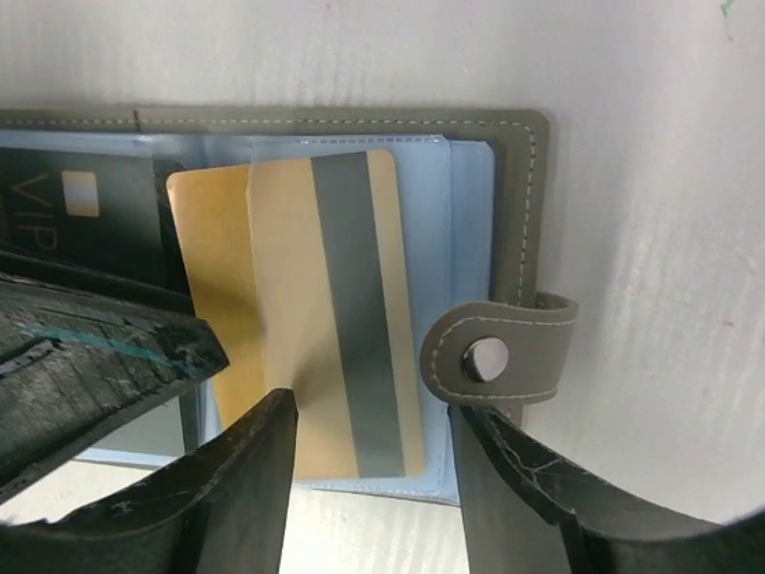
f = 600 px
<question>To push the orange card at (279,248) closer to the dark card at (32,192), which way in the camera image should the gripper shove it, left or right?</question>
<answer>Left</answer>
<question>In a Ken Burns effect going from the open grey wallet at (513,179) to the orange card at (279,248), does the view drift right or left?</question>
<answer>Left</answer>
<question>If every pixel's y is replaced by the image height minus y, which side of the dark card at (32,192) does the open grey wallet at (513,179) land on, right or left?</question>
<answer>Right</answer>
